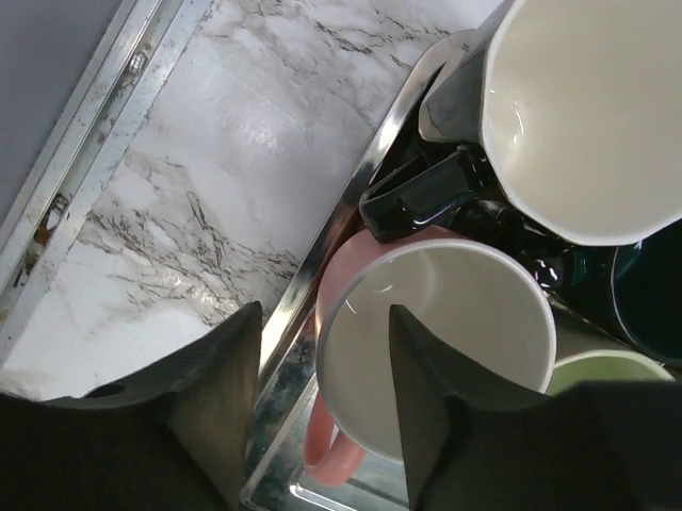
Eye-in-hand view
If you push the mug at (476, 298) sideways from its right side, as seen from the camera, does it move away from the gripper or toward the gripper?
toward the gripper
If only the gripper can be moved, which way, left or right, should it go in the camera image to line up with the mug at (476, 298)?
right
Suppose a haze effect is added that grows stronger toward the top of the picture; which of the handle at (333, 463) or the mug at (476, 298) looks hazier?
the mug
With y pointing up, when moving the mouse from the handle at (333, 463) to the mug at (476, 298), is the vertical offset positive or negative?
positive
